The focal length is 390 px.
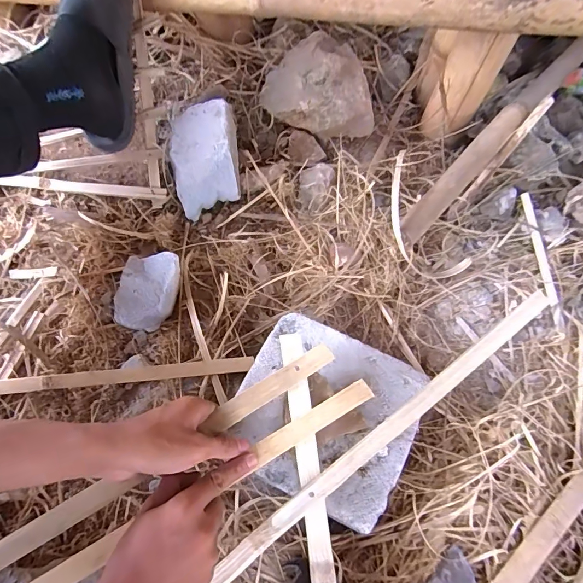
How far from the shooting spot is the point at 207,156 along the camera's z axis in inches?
23.04

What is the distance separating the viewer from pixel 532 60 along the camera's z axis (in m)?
0.891

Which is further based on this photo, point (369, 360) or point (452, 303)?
point (452, 303)

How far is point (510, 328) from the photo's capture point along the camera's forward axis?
0.443m

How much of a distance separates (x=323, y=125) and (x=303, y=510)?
0.573 metres

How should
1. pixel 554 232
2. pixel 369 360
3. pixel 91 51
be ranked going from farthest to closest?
1. pixel 554 232
2. pixel 91 51
3. pixel 369 360

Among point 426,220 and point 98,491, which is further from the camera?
point 426,220

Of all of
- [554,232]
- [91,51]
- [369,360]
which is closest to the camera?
[369,360]

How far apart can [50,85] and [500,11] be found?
22.75 inches

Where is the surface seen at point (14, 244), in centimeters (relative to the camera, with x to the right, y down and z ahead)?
(-42.5, -7.1, 55.6)

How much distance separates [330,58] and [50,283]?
0.562 m

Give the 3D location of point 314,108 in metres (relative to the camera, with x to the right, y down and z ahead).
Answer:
(0.032, -0.290, 0.659)

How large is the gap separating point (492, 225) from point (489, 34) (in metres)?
0.267

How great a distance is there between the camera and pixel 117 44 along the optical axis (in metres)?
0.568

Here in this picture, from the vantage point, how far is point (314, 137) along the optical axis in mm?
712

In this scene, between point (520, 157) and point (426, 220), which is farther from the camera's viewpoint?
point (520, 157)

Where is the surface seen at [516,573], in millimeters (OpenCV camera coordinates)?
(231, 294, 400)

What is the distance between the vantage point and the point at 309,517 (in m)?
0.355

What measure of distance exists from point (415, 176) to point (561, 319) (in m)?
0.321

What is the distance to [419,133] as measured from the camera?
736 millimetres

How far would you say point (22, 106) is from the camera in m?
0.468

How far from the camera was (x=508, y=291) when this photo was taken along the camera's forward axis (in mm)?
635

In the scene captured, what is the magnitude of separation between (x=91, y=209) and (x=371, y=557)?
0.631 metres
